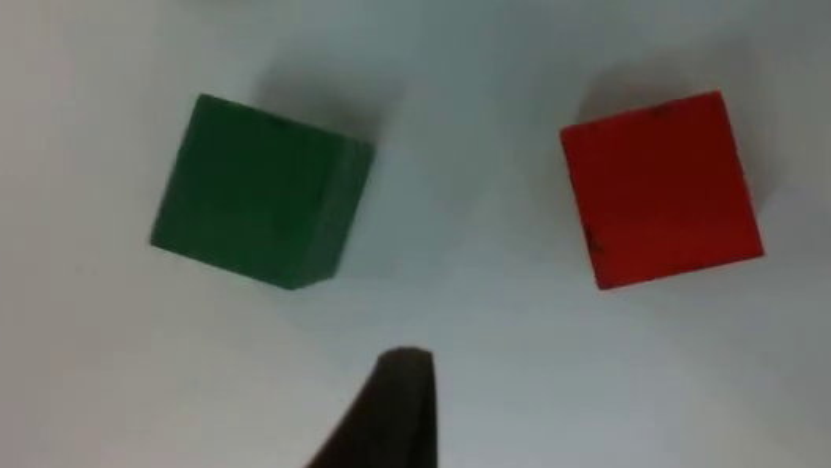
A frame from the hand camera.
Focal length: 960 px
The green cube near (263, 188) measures 61 millimeters across.
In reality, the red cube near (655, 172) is 47 millimeters wide.
